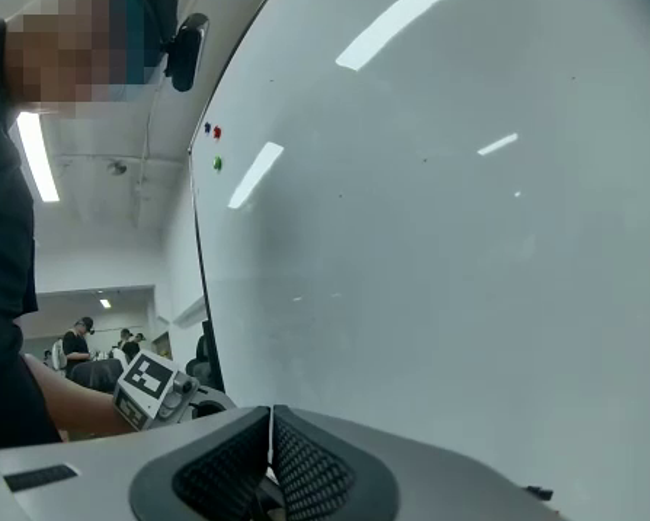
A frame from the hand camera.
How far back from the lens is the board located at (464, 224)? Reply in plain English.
I'd say 15 centimetres.
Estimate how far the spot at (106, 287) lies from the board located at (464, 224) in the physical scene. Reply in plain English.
I'd say 361 centimetres.
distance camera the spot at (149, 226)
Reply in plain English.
Looks like 275 centimetres.
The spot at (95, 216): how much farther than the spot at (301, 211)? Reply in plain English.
That's about 178 centimetres.
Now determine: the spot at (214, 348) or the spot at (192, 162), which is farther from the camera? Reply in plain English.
The spot at (192, 162) is deeper.
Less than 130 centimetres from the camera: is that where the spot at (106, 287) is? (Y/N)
N
